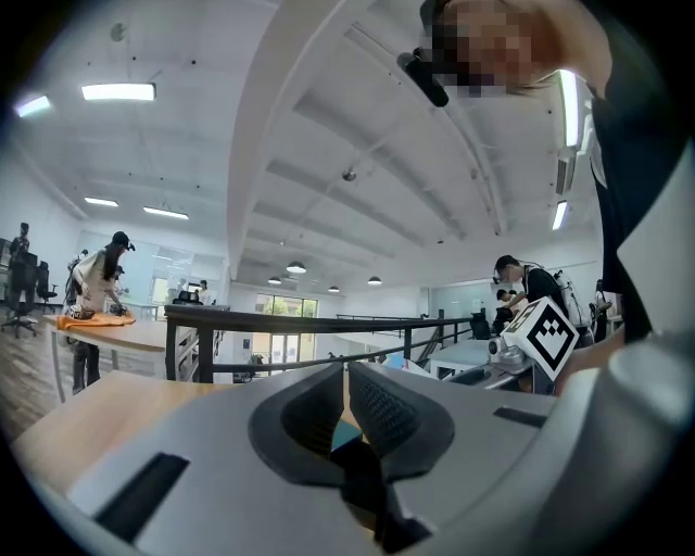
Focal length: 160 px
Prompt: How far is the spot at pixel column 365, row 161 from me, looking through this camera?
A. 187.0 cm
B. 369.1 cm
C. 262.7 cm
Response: C. 262.7 cm

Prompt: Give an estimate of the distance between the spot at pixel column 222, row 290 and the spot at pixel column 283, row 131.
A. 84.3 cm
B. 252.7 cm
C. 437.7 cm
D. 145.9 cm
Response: C. 437.7 cm

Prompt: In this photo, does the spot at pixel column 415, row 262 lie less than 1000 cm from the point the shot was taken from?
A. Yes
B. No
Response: A. Yes

